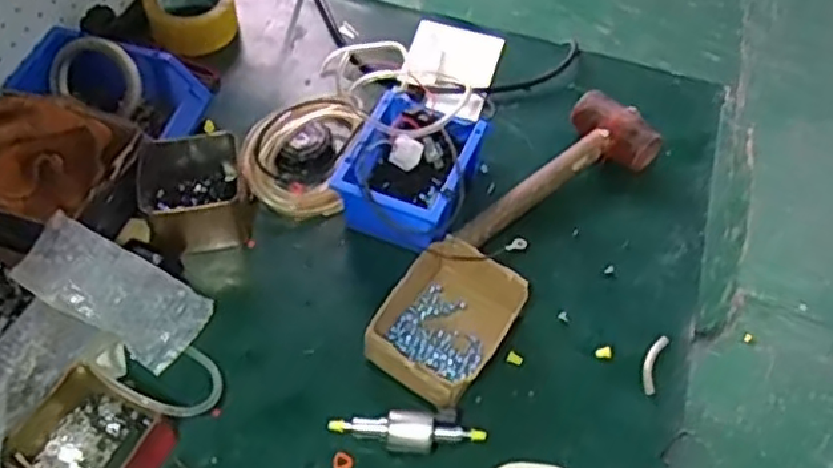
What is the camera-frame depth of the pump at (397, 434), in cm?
68.1
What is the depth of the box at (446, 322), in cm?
73.1
